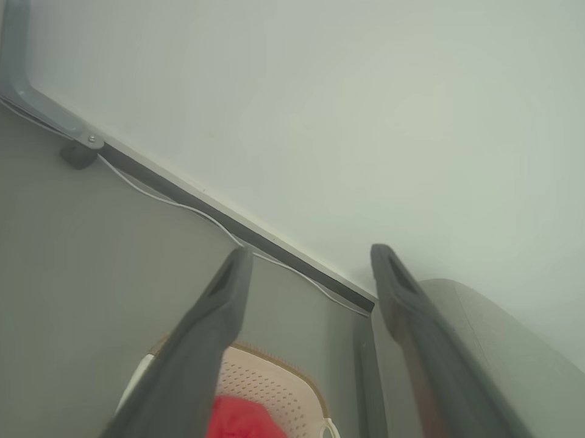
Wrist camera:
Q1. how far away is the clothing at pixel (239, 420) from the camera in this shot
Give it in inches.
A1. 17.4 inches

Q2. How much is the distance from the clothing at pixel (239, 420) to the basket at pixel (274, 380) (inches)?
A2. 3.0 inches

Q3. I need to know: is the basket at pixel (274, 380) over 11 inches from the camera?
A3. yes

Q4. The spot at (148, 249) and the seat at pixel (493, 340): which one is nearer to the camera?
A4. the seat at pixel (493, 340)

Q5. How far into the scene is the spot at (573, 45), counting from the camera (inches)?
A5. 18.7 inches

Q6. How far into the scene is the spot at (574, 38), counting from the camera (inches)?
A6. 18.4 inches

